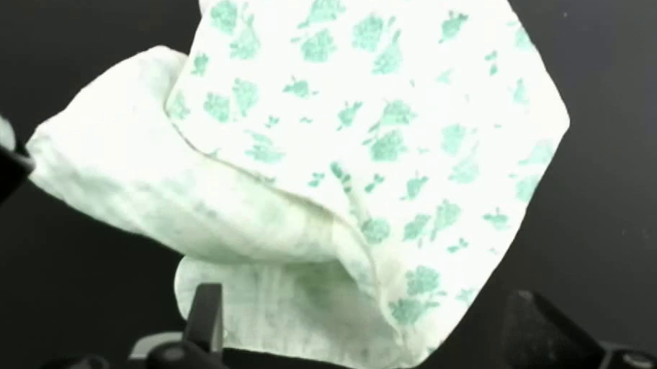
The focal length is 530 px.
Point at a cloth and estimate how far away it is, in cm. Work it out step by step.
Position in the image: (333, 167)
Edge pixels: (199, 25), (486, 279)
Span in pixels = √((486 − 199)² + (279 − 25)²) = 383 px
Real span ≈ 16.4 cm
Distance from the camera = focal length × real span / span in pixels = 530 × 16.4 / 383 = 22.7 cm
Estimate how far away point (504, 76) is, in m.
0.216
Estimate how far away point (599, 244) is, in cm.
24.7
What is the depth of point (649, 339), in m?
0.260
